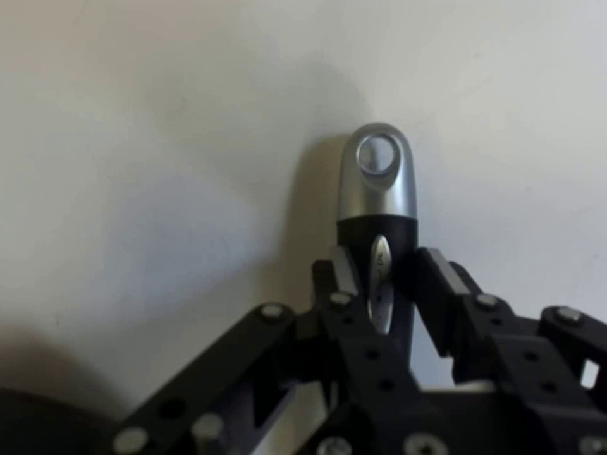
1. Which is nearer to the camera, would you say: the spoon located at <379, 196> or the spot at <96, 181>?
the spoon located at <379, 196>
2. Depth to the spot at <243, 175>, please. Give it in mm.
197 mm
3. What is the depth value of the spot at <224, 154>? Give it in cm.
19.6 cm
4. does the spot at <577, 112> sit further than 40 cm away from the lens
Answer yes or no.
no
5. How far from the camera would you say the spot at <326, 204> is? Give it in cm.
19.7 cm
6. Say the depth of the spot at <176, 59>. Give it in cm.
18.9 cm
